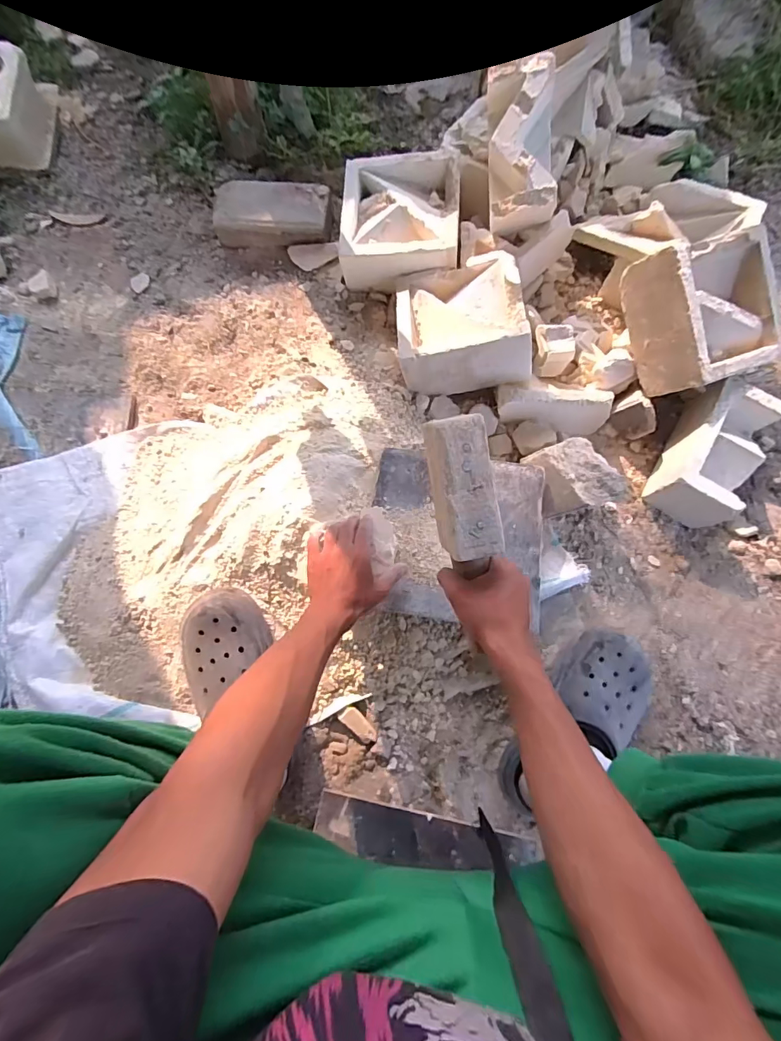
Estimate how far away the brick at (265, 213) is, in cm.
86.2
